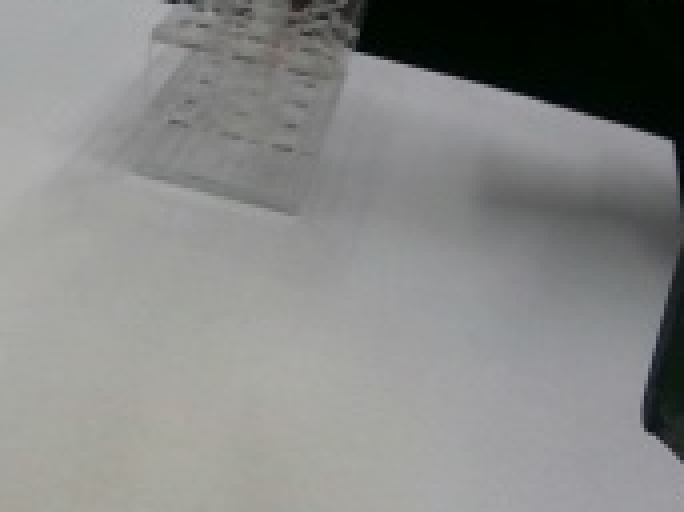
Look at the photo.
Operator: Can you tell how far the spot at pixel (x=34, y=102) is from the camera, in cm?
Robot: 43.0 cm.
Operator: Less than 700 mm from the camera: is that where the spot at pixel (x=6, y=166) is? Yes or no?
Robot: Yes.
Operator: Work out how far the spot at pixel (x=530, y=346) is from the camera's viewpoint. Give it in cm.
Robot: 36.8 cm.
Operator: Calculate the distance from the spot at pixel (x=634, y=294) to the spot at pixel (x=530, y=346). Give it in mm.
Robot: 73 mm.
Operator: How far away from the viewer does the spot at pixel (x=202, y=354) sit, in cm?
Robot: 31.7 cm.
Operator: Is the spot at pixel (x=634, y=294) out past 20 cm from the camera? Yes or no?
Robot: Yes.
